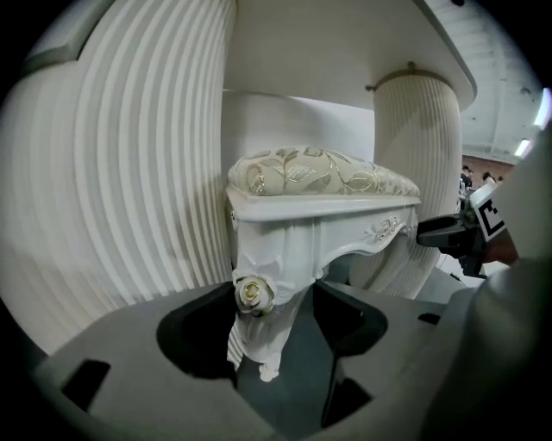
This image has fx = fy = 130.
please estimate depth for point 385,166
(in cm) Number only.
28.2
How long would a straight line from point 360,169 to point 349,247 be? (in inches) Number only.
2.7
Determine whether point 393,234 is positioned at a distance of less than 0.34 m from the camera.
Yes.
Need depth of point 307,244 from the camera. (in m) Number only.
0.082
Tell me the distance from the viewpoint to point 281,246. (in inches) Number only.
2.9
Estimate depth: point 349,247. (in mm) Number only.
109
